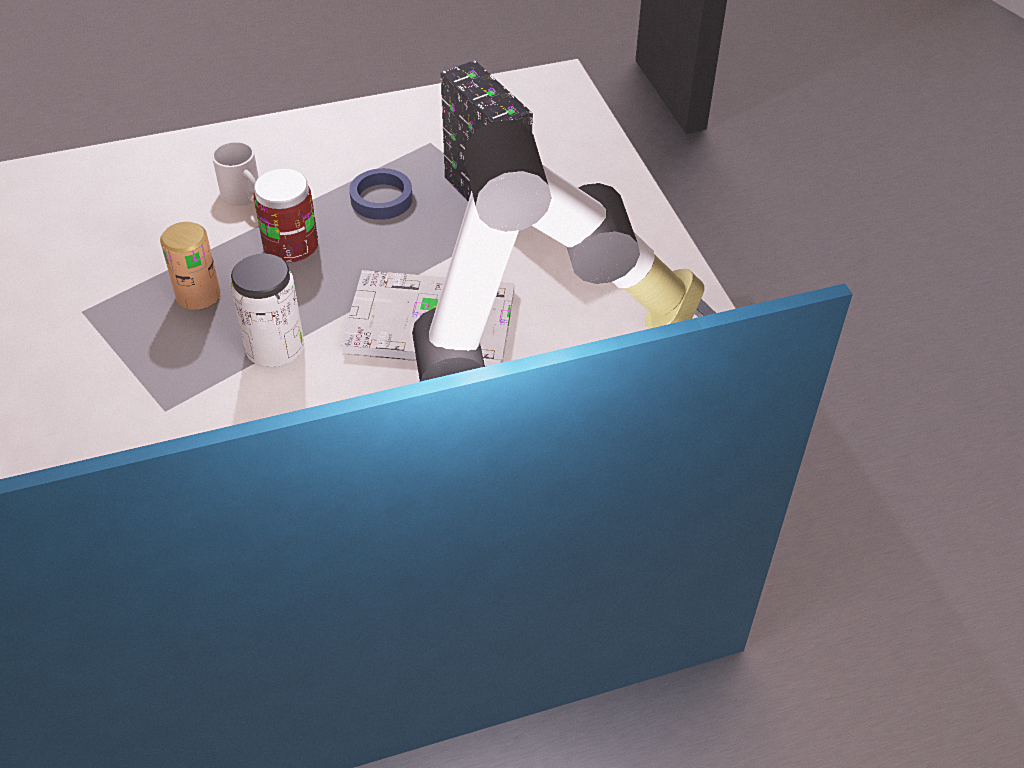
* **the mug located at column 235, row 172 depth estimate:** 190 cm
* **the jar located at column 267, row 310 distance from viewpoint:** 162 cm
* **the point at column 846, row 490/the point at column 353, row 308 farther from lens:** the point at column 846, row 490
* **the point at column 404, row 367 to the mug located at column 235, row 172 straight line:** 46 cm
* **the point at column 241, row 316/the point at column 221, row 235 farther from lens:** the point at column 221, row 235
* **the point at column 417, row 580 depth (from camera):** 164 cm
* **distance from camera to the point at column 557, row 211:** 132 cm
